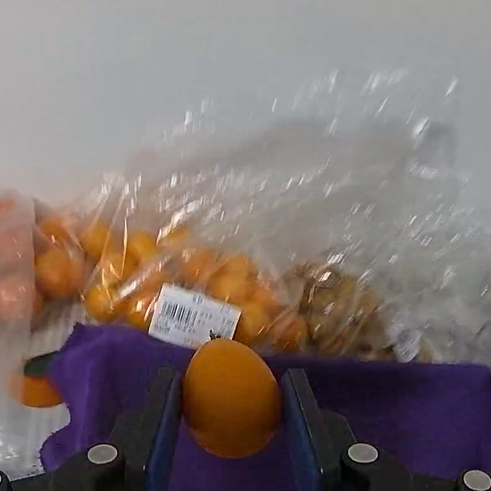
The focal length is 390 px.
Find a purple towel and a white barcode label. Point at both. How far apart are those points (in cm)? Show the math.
Purple towel: pixel (395, 412), depth ~ 27.1 cm
White barcode label: pixel (196, 320), depth ~ 26.2 cm
Difference in the image plane ~ 16.8 cm
Depth difference = 27.1 - 26.2 = 0.9 cm
Straight-line distance = sqrt(difference in the image plane**2 + depth difference**2) = sqrt(16.8**2 + 0.9**2) = 16.8 cm
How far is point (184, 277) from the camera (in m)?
0.274
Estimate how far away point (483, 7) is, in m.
0.197
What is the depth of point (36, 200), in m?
0.276
